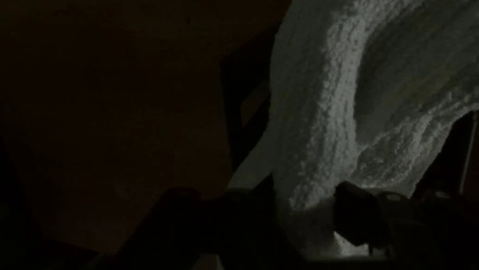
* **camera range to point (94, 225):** 0.558 meters
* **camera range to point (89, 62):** 0.405 meters
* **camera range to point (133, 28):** 0.362 meters
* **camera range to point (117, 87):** 0.407 meters
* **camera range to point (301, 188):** 0.130 meters
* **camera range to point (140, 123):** 0.420 meters
